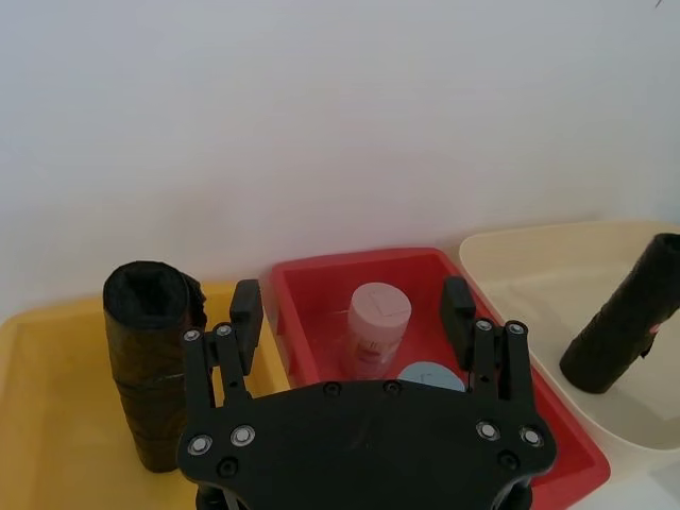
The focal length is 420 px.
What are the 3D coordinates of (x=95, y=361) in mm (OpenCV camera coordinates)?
(-202, 87, 344)

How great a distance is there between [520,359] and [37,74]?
274 millimetres

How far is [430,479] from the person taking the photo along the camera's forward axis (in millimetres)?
96

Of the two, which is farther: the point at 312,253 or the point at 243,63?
the point at 312,253

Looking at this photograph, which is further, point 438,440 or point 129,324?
point 129,324

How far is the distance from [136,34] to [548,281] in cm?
53.8

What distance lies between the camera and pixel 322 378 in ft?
1.264

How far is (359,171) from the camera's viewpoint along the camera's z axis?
0.362 metres

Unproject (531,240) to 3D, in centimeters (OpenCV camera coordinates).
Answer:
(23.5, -1.9, 50.8)

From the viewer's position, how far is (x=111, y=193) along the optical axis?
11.07 inches

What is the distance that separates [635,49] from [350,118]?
30.6cm

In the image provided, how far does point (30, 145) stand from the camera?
9.63 inches

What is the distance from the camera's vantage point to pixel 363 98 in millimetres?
321

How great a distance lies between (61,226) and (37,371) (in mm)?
119

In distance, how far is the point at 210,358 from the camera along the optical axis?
14.9cm

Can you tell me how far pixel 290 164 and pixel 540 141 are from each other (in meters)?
0.273

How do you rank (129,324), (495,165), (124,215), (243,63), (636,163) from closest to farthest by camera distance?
(129,324) < (243,63) < (124,215) < (495,165) < (636,163)

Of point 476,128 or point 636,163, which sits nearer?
point 476,128

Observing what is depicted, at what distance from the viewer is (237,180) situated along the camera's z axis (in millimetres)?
315

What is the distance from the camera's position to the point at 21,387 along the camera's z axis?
0.289 metres

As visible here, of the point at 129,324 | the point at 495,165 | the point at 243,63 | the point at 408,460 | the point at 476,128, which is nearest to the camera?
the point at 408,460

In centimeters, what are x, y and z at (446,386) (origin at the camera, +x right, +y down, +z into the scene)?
(7.6, 9.2, 29.5)

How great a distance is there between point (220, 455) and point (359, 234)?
0.313m
